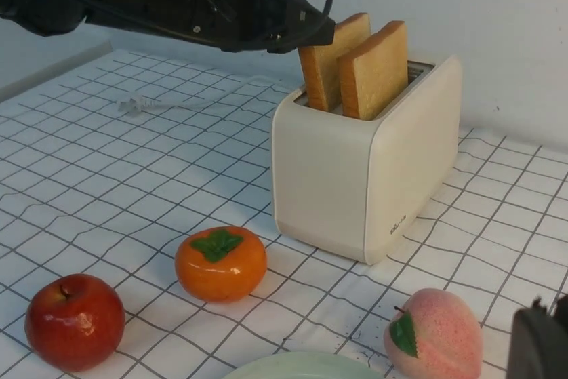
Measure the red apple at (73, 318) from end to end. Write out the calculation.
Actual size ~ 8.0 cm
Edge pixels: (53, 281), (97, 364)
Size in pixels = sqrt((97 - 53)**2 + (364 - 281)**2) = 94 px
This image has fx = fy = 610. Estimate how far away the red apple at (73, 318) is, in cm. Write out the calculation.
Distance = focal length * actual size / size in pixels = 610 * 8.0 / 94 = 51.9 cm
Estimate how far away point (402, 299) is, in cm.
59.7
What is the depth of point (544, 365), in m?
0.089
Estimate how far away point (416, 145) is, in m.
0.591
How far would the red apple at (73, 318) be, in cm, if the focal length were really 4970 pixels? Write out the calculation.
Distance = focal length * actual size / size in pixels = 4970 * 8.0 / 94 = 423.0 cm
